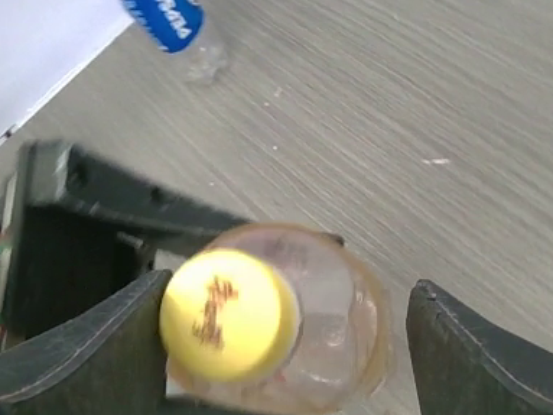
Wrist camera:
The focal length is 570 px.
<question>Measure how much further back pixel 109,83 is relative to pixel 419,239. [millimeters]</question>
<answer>208</answer>
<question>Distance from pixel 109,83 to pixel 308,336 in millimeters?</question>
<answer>602</answer>
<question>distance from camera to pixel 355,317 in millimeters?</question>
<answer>163</answer>
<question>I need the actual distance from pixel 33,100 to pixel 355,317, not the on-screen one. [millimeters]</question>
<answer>713</answer>
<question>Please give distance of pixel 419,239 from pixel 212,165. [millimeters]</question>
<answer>225</answer>
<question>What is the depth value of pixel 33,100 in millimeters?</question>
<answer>762</answer>
